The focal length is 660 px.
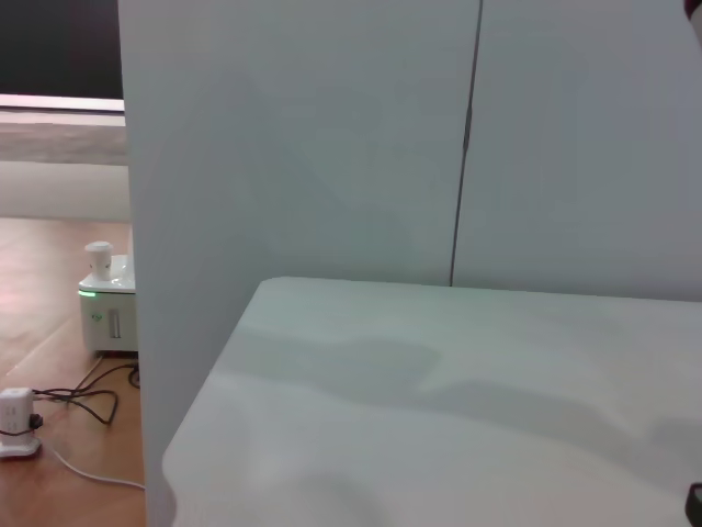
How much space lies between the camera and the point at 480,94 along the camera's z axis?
70.2 cm

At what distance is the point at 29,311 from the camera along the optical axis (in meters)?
2.345

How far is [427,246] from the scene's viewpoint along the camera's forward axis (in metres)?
0.759

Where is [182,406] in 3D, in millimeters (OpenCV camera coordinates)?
(-220, 177, 836)

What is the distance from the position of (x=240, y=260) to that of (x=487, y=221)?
0.940 ft

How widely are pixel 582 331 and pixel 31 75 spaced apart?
14.498ft

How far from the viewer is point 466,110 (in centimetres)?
70.8

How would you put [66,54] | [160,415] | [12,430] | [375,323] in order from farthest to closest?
1. [66,54]
2. [12,430]
3. [160,415]
4. [375,323]

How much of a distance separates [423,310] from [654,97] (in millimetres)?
326

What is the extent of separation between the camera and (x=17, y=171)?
3995mm

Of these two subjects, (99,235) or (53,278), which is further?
(99,235)

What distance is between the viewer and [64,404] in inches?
68.79

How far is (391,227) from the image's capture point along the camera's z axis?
0.753 metres

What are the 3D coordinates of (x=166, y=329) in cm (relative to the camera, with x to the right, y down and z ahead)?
(-23.1, 7.8, 80.3)

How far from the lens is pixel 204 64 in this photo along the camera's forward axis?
27.57 inches

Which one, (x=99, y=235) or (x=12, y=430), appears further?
(x=99, y=235)

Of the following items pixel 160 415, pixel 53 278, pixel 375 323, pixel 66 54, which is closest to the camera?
pixel 375 323

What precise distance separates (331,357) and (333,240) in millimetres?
208

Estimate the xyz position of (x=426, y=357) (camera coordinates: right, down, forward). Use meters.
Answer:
(0.061, 0.082, 0.594)

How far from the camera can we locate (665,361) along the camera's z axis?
606mm

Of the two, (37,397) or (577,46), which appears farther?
(37,397)

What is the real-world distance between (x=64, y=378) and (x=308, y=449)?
1.671 meters

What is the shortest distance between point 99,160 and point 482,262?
3.731 meters
